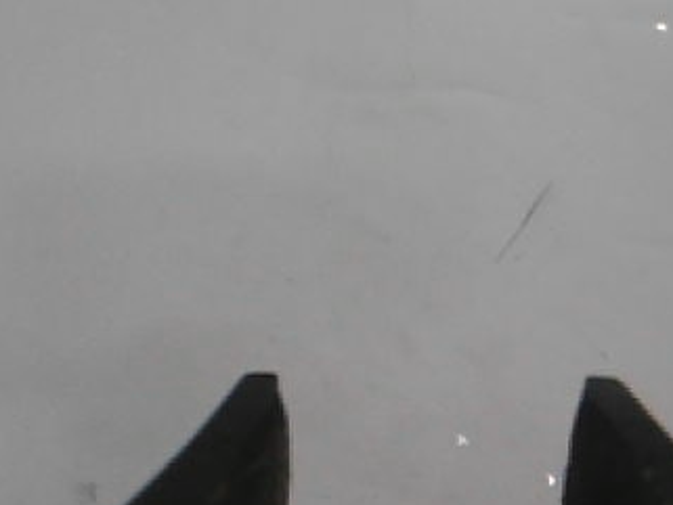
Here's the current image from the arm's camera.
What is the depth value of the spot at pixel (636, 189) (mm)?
About 177 mm.
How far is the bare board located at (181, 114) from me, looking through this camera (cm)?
About 18.3 cm.
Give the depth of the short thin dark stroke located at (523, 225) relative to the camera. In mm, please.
About 178 mm.
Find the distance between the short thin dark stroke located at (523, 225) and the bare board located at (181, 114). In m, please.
About 0.063 m.
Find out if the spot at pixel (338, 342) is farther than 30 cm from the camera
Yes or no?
No.
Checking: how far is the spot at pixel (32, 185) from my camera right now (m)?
About 0.185 m.
